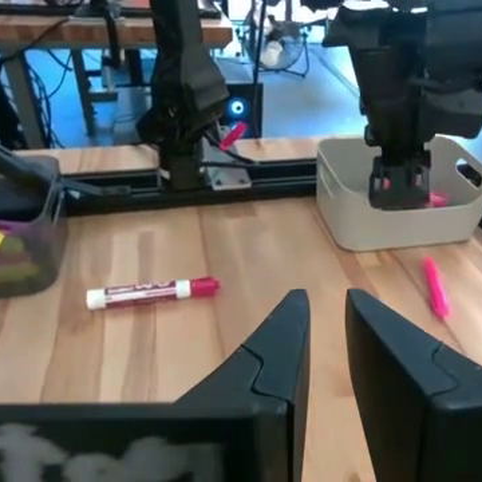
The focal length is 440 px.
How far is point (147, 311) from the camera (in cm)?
41.1
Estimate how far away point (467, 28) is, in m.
0.319
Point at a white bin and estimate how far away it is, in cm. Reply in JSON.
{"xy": [366, 228], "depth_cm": 48.1}
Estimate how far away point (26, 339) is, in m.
0.374
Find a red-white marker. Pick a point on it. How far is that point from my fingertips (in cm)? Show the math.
Where the fingertips would meet: pixel (335, 311), depth: about 10.9 cm
Red-white marker: pixel (130, 295), depth: about 40.5 cm
Forward = object depth - fingertip depth = 40.5 - 10.9 = 29.6 cm
Right of the fingertips: about -16.2 cm
Down from the fingertips: about 3.5 cm
Straight-line distance = sqrt(forward^2 + right^2 + down^2) = sqrt(29.6^2 + (-16.2)^2 + 3.5^2) = 33.9 cm
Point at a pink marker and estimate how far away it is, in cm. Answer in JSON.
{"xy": [439, 305], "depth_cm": 43.3}
